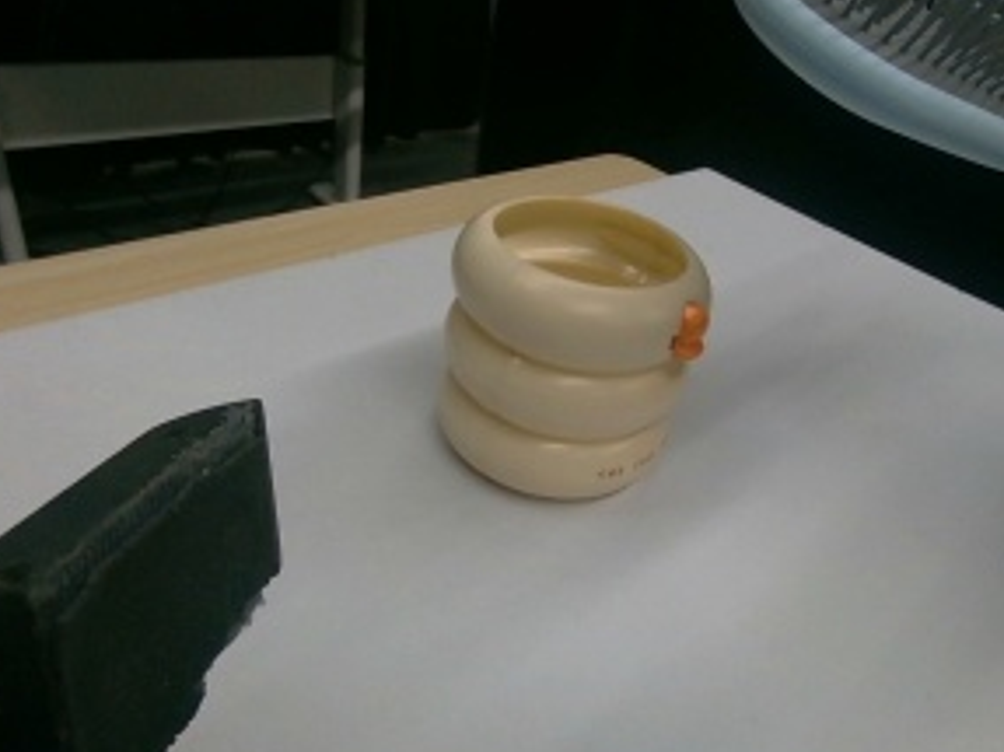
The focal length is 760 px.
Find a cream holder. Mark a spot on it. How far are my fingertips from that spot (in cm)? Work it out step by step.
Where the fingertips would meet: pixel (642, 428), depth ≈ 11.4 cm
Cream holder: pixel (578, 313), depth ≈ 26.4 cm
Forward = object depth - fingertip depth = 26.4 - 11.4 = 15.0 cm
Right of the fingertips ≈ -0.9 cm
Down from the fingertips ≈ -3.0 cm
Distance = √(forward² + right² + down²) = √(15.0² + (-0.9)² + (-3.0)²) = 15.3 cm
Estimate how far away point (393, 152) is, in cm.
232.7
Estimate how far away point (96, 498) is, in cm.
6.5
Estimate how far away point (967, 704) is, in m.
0.28
